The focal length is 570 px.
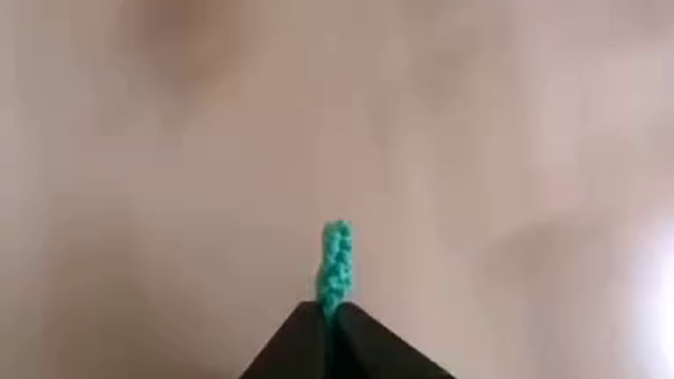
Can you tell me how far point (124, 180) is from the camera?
112 millimetres

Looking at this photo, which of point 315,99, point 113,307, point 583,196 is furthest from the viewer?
point 583,196

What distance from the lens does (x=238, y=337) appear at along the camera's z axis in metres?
0.115

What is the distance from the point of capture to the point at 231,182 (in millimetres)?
120

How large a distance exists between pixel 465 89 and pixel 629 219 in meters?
0.055

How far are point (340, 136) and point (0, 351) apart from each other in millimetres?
83

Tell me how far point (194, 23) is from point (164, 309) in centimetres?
6.1

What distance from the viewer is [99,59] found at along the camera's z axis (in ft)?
0.375

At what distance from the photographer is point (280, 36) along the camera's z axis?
0.128 metres

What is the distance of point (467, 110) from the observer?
14.1 cm

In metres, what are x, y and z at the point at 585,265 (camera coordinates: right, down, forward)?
(0.061, 0.019, 0.146)

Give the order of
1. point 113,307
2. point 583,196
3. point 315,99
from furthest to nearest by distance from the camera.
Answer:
point 583,196, point 315,99, point 113,307

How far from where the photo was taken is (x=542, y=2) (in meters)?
0.153

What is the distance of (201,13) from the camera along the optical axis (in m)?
0.123

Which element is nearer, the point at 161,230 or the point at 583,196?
the point at 161,230

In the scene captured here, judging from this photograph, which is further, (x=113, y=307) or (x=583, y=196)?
(x=583, y=196)

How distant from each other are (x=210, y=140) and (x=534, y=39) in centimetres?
8.6

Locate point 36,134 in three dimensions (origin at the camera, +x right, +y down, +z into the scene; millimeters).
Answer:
(-60, -11, 108)

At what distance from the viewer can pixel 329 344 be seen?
0.286 feet

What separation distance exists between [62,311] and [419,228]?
0.079m

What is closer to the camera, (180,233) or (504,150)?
(180,233)

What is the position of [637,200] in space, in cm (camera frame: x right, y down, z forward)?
(7.7, 0.3, 15.4)

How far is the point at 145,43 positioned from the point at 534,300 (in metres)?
0.107
